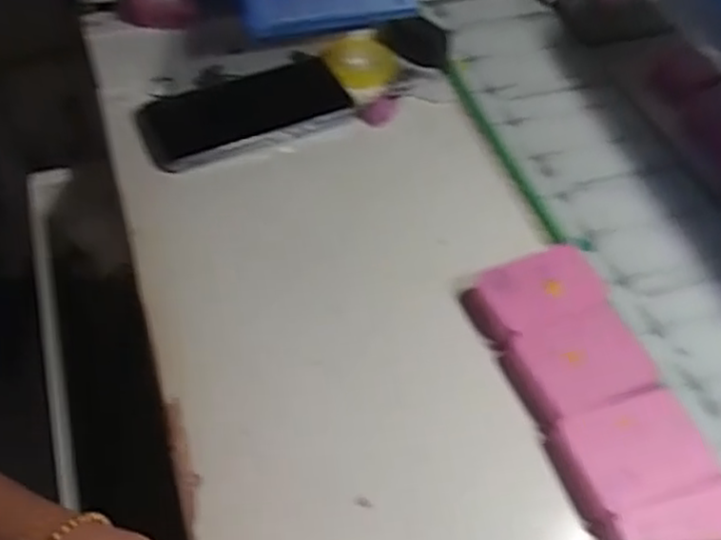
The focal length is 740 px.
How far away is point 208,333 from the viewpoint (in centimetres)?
54.5

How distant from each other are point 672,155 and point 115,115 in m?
0.405

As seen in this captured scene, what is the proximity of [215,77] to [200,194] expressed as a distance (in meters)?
0.108

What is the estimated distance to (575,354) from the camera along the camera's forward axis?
0.406 metres

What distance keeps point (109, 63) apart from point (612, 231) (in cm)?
37.9

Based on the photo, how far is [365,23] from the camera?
51.4 centimetres

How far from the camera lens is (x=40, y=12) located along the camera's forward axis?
2.909 feet

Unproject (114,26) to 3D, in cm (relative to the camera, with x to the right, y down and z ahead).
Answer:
(-17.9, -17.7, 53.6)

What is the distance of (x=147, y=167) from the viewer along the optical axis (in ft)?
1.661

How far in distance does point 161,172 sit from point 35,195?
13.1 centimetres

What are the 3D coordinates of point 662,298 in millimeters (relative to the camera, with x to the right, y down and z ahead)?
(182, 17, 444)

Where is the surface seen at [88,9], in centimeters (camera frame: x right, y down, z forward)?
(-20.2, -19.4, 55.0)

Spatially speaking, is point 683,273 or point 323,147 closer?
point 683,273

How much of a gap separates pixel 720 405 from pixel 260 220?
12.23 inches

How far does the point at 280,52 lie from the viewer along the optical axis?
1.850 ft

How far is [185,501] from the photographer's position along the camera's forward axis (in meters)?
0.368

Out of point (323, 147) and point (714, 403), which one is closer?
point (714, 403)

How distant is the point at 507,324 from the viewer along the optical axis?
1.370 feet

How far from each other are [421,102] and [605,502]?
0.309 meters

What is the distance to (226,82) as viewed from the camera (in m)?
0.554

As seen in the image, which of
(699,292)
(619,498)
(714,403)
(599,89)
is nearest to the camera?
(619,498)

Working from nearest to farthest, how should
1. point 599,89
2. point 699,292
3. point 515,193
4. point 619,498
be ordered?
point 619,498 < point 699,292 < point 515,193 < point 599,89

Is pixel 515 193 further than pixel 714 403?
Yes
